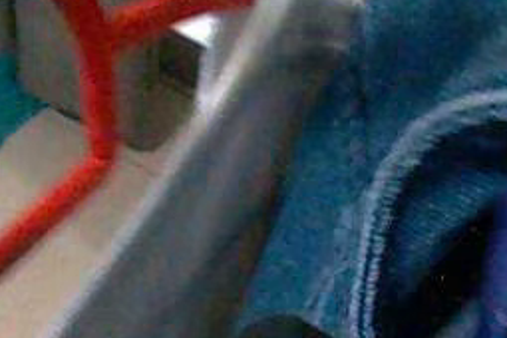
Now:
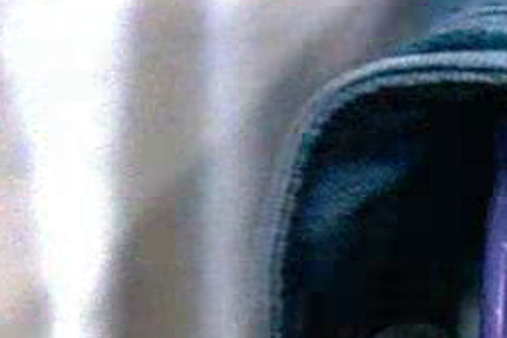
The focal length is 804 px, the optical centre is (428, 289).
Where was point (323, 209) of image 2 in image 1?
moved
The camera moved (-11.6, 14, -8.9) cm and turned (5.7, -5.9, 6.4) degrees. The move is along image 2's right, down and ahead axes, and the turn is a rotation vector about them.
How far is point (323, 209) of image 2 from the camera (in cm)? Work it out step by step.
Same point in image 1: it moved, so can't triangulate
Estimated depth ≈ 9.3 cm
